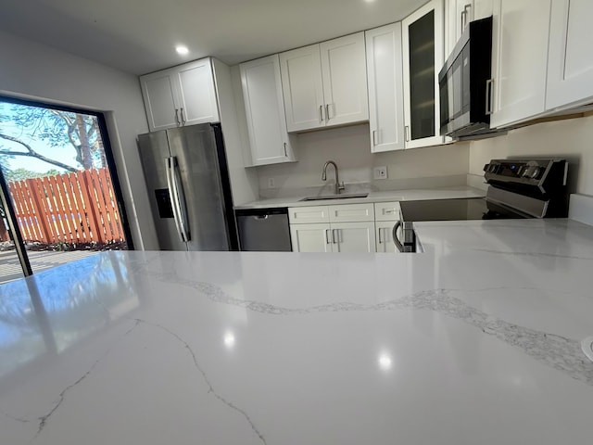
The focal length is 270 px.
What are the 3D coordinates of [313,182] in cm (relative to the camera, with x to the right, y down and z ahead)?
(19, -45, 304)

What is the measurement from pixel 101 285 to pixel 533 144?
2085 mm

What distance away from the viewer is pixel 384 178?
2.82 meters

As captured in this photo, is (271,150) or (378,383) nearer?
(378,383)

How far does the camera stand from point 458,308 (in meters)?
0.54

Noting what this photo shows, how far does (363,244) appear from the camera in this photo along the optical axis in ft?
7.93

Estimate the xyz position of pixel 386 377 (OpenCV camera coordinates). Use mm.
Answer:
(125, 215, 378)

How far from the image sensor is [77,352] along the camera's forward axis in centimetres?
52

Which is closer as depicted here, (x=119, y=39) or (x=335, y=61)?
(x=119, y=39)

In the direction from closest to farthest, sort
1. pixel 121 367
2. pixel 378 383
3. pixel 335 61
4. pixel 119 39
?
pixel 378 383
pixel 121 367
pixel 119 39
pixel 335 61

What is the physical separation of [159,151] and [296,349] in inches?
106

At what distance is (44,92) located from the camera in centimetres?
202

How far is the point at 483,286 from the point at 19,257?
106 inches

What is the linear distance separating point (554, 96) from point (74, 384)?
4.42ft

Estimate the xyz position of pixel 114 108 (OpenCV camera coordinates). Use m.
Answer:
(-1.68, -1.06, 2.52)

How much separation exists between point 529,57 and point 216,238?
2.47 m

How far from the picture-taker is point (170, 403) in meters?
0.38

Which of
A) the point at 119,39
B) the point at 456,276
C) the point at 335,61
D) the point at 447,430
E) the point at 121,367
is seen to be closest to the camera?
the point at 447,430

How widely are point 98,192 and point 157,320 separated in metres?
2.51

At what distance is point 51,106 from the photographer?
217 cm

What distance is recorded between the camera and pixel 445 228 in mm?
1195

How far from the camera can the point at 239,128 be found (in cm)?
287

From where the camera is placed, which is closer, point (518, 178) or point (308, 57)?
point (518, 178)
